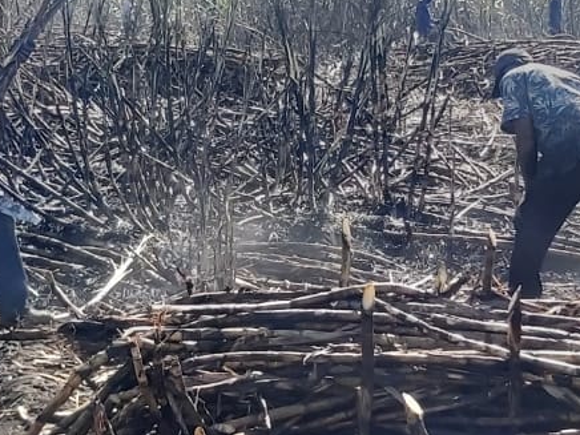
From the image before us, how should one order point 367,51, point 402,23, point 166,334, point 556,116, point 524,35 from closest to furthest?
point 166,334 → point 556,116 → point 367,51 → point 402,23 → point 524,35

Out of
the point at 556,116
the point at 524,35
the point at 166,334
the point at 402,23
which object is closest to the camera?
the point at 166,334

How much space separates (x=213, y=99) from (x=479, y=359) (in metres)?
3.63

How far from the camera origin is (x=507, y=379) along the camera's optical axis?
133 inches

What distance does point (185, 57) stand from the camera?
7264mm

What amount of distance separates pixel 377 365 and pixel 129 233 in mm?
3299

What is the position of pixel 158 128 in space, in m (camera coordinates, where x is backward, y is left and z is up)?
(-7.39, 0.85, 0.57)

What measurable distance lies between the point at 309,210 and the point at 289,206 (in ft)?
0.42

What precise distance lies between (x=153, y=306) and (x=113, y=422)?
40 centimetres

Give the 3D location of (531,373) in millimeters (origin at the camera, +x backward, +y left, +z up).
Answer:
(-3361, -701, -455)

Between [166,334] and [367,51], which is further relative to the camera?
[367,51]

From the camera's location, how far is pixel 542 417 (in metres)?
3.32

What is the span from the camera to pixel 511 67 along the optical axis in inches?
227

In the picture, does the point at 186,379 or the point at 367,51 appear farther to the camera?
the point at 367,51

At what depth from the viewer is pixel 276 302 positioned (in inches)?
144

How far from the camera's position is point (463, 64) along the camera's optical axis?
43.4 ft

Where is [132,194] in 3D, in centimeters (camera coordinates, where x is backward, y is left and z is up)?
(-673, 93, 13)

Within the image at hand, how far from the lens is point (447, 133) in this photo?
9426mm

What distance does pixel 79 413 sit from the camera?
3.53m

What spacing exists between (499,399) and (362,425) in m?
0.42

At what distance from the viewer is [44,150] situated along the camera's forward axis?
720cm

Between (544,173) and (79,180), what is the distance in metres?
2.95

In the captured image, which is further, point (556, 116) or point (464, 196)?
point (464, 196)
